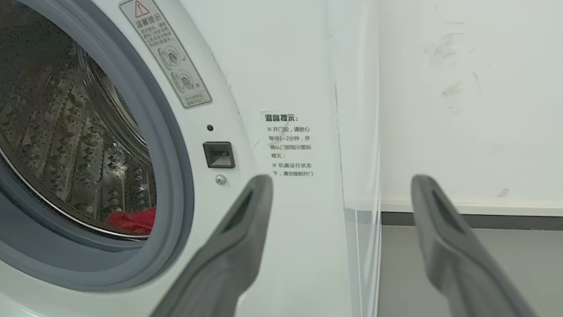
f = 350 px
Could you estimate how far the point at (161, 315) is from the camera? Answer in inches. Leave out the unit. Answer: 2.8
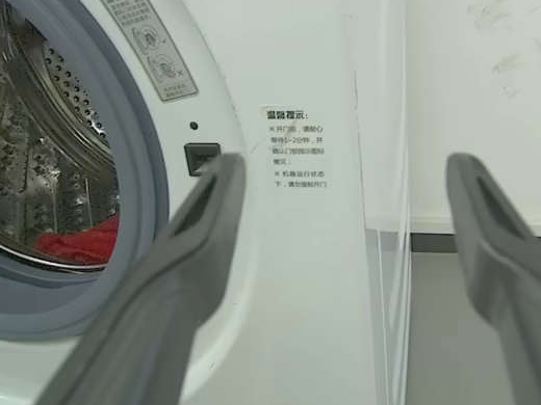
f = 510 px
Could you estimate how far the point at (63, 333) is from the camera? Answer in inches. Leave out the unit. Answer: 17.6
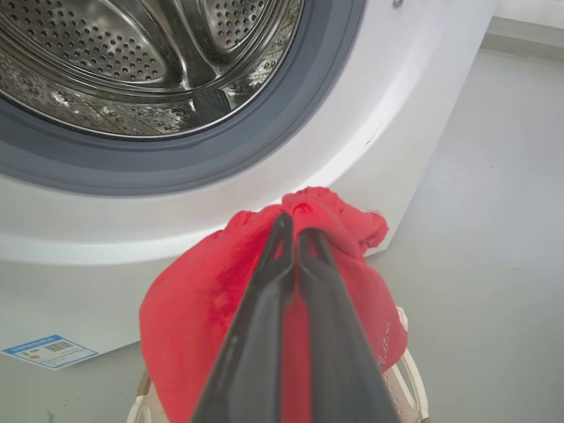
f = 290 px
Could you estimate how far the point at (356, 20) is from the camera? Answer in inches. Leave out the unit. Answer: 9.1
